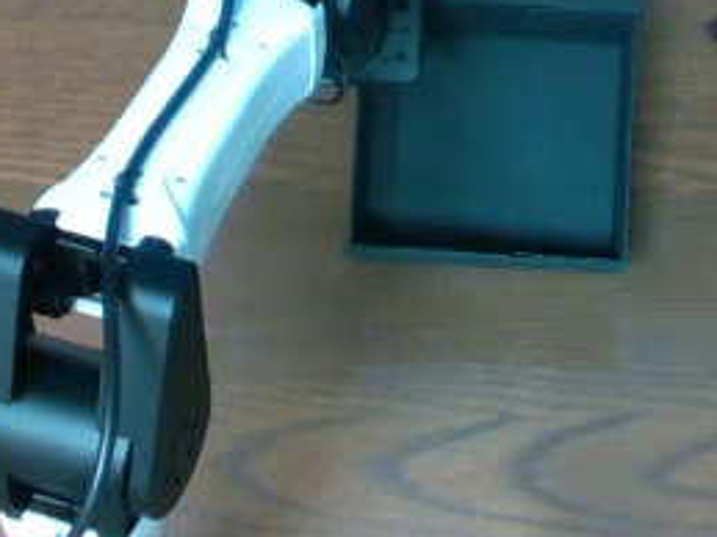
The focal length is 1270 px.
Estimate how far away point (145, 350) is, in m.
0.48
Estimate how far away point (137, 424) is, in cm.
49.8
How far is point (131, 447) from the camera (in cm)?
50.2
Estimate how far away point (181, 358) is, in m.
0.51
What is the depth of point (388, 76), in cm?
80.8
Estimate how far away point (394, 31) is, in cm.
80.7
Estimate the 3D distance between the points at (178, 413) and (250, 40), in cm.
17.7
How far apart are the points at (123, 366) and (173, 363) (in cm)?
1.9
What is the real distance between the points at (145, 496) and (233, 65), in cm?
19.5
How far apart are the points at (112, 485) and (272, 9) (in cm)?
23.1
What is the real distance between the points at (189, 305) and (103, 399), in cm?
5.0
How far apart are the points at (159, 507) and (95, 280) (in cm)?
9.9
